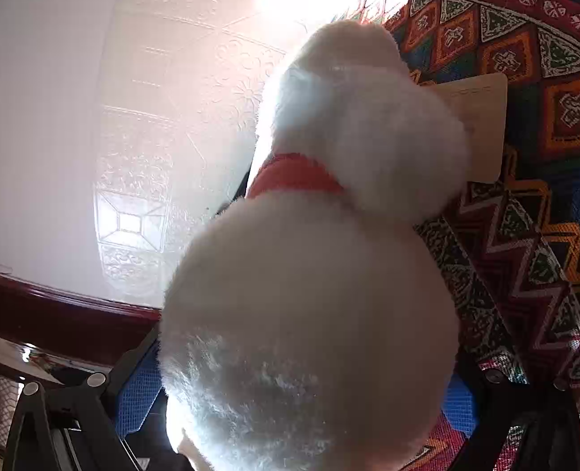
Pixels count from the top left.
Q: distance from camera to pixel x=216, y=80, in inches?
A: 13.8 in
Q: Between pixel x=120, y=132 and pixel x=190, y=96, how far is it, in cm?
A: 13.8 cm
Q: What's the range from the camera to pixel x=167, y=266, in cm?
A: 62.8 cm
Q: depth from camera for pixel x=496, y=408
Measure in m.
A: 0.047 m
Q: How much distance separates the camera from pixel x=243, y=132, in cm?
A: 42.3 cm
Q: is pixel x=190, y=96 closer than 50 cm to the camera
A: yes
